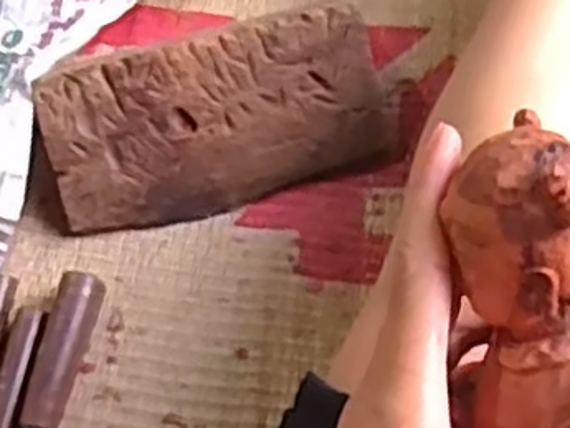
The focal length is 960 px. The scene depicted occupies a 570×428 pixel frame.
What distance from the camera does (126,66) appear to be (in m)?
0.588

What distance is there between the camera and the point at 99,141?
1.955 ft

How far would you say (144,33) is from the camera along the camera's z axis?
2.262 ft

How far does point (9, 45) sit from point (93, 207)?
0.516 ft

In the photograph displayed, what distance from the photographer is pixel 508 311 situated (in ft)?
0.819

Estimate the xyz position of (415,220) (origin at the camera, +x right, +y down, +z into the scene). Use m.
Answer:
(0.035, 0.002, 0.256)

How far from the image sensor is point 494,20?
49.0 centimetres

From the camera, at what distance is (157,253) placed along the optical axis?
1.995ft

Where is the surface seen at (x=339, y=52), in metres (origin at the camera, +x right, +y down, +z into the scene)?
(0.034, -0.100, 0.589)

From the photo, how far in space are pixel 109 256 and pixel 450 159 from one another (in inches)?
15.09

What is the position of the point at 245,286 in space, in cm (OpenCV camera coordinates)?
(-2.3, 4.4, 58.7)

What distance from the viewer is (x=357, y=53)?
59.0 centimetres

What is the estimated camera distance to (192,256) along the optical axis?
1.983ft

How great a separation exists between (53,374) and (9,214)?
0.332 ft

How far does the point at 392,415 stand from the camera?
24.2 centimetres
